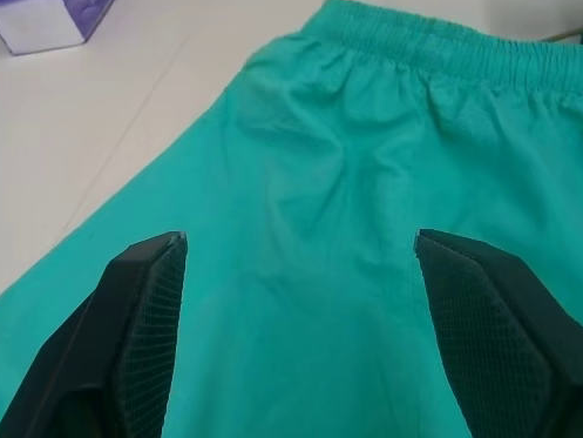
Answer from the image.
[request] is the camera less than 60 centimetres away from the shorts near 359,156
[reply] yes
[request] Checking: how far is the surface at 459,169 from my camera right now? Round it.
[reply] Roughly 22 centimetres.
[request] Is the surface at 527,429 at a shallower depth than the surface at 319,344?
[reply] yes
